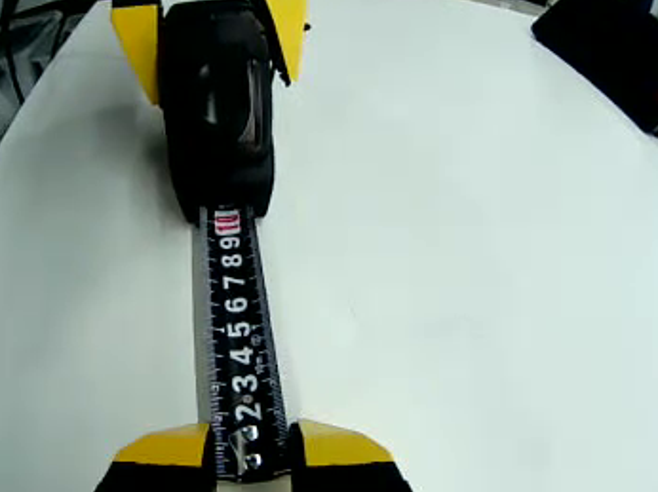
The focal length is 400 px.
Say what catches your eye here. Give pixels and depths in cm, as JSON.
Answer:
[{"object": "blade", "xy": [244, 321], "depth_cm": 13.4}]

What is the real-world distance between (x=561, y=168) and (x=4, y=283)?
0.341 m

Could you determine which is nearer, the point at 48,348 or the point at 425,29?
the point at 48,348

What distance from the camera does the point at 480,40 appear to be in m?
0.393

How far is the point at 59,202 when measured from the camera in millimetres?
170

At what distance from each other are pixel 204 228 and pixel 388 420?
0.102m

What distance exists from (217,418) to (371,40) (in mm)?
336

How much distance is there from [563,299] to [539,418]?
0.066 m

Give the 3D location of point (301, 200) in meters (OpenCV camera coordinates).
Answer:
(-0.013, -0.022, 0.193)

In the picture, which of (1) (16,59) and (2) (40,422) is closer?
(2) (40,422)

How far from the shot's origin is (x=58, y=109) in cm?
22.1

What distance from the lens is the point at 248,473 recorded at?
102 mm

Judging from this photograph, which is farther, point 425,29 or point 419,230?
point 425,29

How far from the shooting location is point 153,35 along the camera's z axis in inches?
5.51

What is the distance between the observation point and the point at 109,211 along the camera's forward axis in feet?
0.560

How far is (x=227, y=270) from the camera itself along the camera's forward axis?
0.481 feet

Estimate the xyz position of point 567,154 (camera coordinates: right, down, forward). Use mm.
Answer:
(188, -66, 267)

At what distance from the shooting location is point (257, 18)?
0.158 meters
